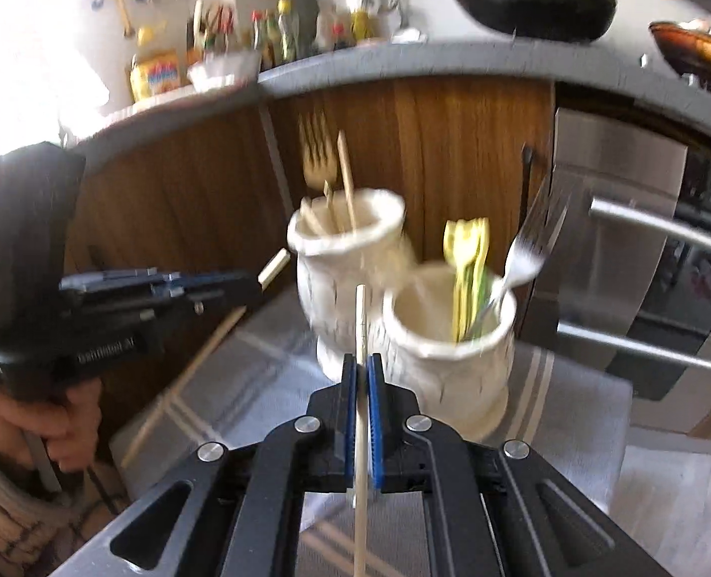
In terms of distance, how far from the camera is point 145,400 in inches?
15.38

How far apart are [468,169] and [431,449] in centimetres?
40.5

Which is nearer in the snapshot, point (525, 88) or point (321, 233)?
point (321, 233)

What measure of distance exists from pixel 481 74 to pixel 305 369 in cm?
40.7

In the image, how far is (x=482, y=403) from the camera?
6.79 inches

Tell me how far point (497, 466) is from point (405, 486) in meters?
0.02

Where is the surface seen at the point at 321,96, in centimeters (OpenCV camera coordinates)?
(-5.6, -30.6, 42.2)

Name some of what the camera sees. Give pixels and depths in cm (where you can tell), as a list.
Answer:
- gold fork (318, 157): 24.3 cm
- silver fork (529, 248)
- chopstick (348, 181)
- steel oven (665, 263)

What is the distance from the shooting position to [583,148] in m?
0.28

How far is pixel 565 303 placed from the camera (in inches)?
16.53

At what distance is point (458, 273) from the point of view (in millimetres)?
195

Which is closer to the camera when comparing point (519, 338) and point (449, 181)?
point (449, 181)

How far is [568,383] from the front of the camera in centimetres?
22.9

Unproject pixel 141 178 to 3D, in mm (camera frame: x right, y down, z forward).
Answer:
(-300, -154, 337)

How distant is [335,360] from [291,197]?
0.42 metres

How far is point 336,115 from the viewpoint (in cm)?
43.5

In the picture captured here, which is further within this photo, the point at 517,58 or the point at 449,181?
the point at 449,181

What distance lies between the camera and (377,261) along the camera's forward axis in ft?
0.64
